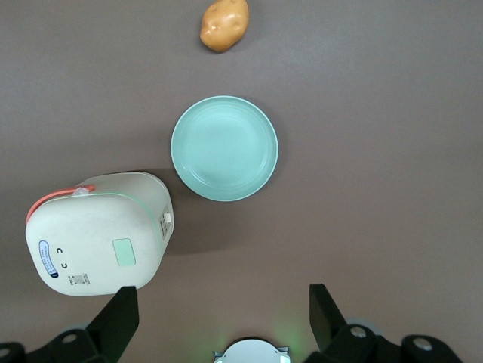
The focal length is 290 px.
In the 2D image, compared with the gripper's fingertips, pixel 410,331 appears lower.
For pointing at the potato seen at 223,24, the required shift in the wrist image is up.
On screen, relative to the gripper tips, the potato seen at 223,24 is higher.
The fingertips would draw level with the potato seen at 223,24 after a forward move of 34 centimetres.
